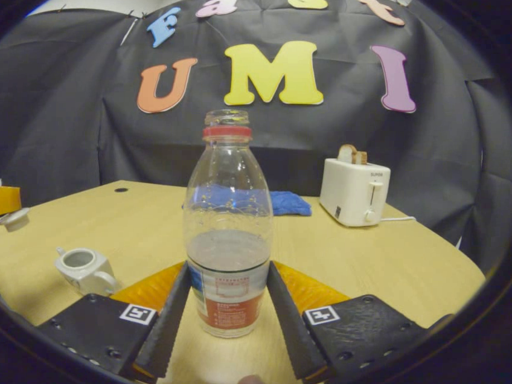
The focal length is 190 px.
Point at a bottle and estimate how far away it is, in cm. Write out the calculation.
Location: (228, 208)
Opposite edges: (183, 222), (272, 224)
Apparent size = sqrt((272 - 183)^2 + (224 - 222)^2) = 89 px
Real size: about 5.2 cm
Depth = focal length * real size / apparent size = 190 * 5.2 / 89 = 11.1 cm
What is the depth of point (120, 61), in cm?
78.1
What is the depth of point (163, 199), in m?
0.562
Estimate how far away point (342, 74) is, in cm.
44.7
